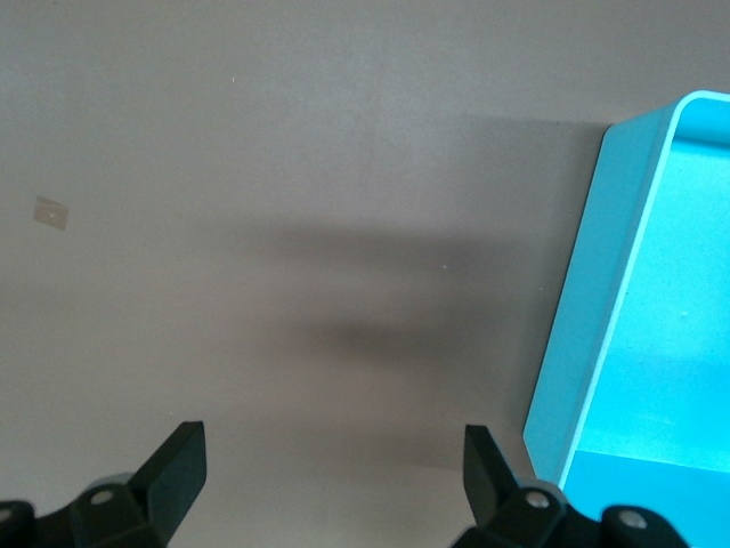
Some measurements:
<question>Looking at the image, does the turquoise bin seen at (627, 427) sit to the right of the end effector?</question>
<answer>yes</answer>
<question>What is the depth gap between the gripper fingertips and the turquoise bin seen at (627, 427), along the approach direction only?</question>
<answer>24.3 centimetres</answer>
